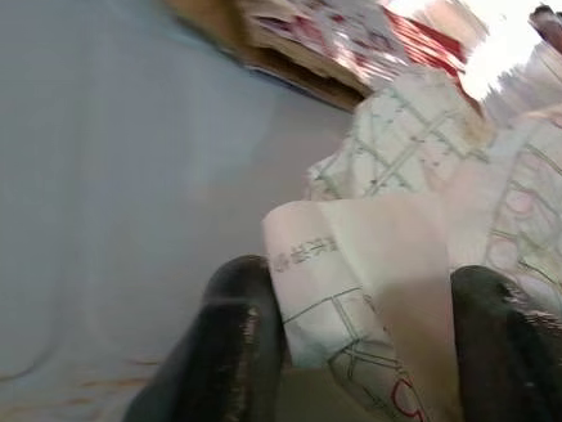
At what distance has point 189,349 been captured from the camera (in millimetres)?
74

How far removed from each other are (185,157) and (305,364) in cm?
6.2

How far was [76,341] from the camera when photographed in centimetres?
8.8

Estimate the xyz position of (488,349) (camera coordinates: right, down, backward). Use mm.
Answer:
(30, 20, -72)

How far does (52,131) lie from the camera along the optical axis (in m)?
0.11

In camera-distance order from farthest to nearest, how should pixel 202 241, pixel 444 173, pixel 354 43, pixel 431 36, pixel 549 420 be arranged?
pixel 431 36
pixel 354 43
pixel 444 173
pixel 202 241
pixel 549 420

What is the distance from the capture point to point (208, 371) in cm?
6.9

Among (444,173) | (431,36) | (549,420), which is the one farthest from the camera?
(431,36)

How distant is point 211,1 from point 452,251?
0.11 metres

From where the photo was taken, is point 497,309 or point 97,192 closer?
point 497,309

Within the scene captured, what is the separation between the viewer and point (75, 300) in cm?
9.2

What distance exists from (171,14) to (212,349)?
0.12 metres

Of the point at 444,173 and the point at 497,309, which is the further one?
the point at 444,173

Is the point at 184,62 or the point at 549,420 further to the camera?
the point at 184,62

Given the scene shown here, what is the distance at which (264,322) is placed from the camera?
3.04 inches

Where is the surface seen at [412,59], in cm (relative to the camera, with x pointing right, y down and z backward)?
(6.1, -6.9, -23.9)

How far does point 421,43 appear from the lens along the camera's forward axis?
10.79 inches

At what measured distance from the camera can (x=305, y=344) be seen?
0.08 meters

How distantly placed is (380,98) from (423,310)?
2.74 inches

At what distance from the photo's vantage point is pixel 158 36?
15.3cm

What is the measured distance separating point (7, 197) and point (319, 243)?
5.7 centimetres

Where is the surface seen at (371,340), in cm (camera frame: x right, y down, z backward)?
(1.5, 2.2, -8.5)

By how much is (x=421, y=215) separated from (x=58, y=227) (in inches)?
2.81
